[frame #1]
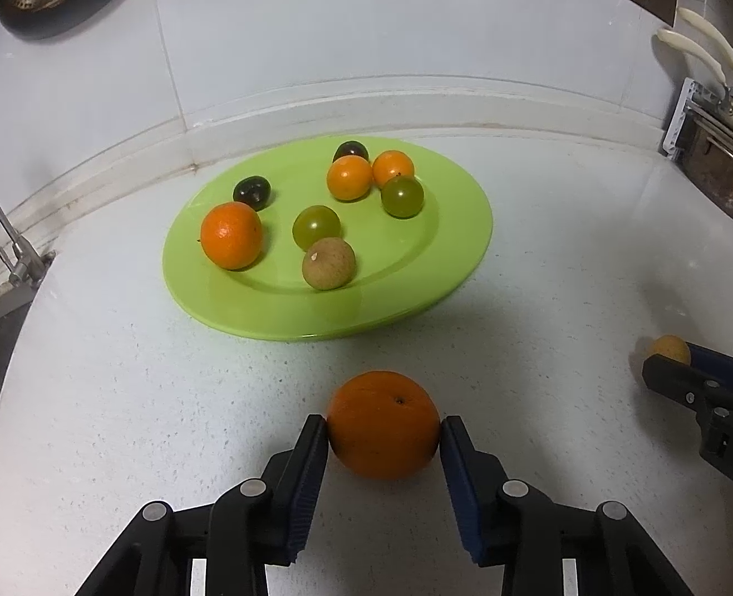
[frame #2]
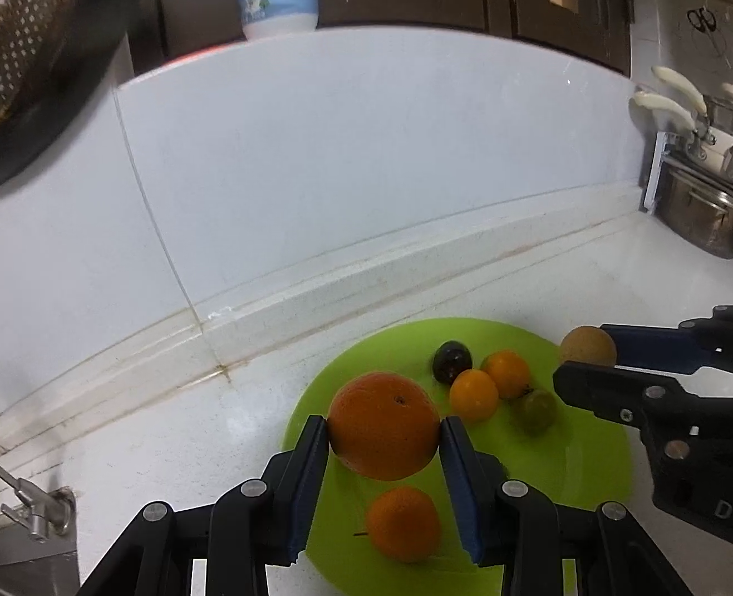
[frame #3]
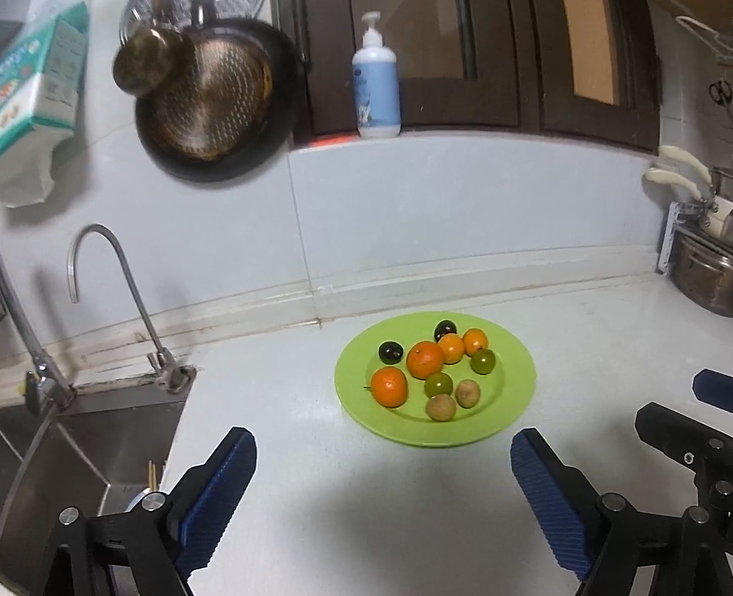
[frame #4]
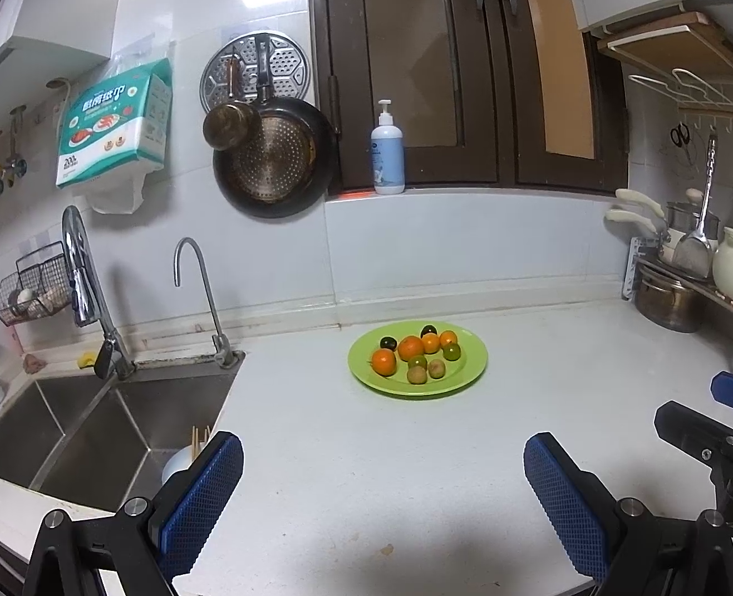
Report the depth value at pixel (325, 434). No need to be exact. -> 40 centimeters
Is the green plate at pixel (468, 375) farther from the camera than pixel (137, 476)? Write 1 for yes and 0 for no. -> 0
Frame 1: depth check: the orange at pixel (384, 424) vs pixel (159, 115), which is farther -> pixel (159, 115)
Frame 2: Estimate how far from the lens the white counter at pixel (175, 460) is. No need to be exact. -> 21 centimeters
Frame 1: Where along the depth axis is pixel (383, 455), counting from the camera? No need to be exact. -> 10 centimeters
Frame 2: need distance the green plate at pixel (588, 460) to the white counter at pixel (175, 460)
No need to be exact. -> 29 centimeters
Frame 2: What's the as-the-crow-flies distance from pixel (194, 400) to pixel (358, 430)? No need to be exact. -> 21 centimeters
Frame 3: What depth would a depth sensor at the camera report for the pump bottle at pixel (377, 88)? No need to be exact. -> 38 centimeters
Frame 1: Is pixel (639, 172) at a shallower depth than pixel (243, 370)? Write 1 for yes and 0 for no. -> 0
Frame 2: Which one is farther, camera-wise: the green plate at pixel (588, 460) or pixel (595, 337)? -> the green plate at pixel (588, 460)
